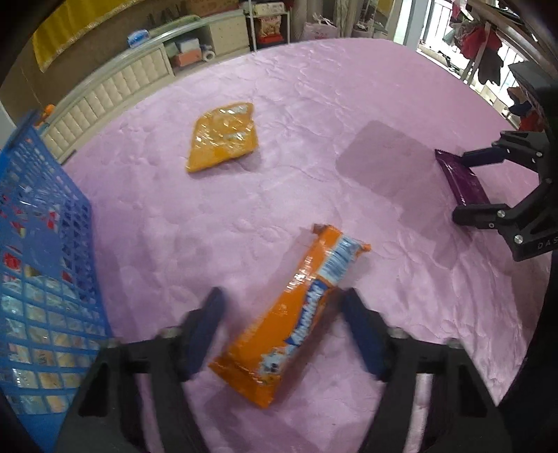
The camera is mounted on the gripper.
Q: how far apart pixel (214, 175) and pixel (227, 148)
(A) 3.3in (B) 1.5in (C) 1.0in (D) 2.2in
A: (C)
Q: Determine whether pixel (227, 148) is positioned at a distance of less than 10in from the camera.
(A) No (B) Yes
A: (B)
Q: For this image, is the camera closer to pixel (324, 297) or not, when compared with pixel (267, 113)?
(A) No (B) Yes
A: (B)
